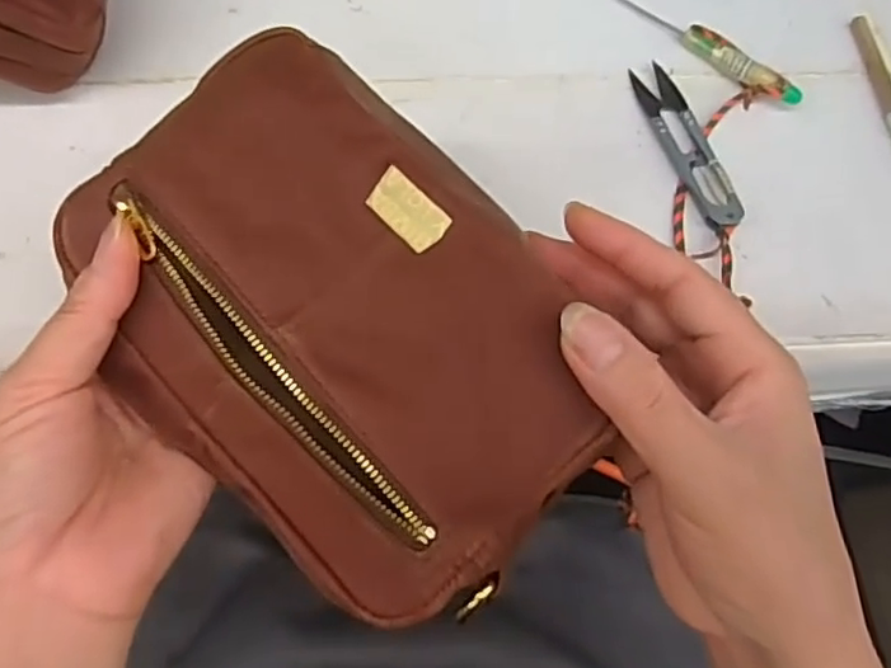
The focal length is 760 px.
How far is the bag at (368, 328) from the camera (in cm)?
24.8
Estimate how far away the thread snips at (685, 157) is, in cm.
38.5
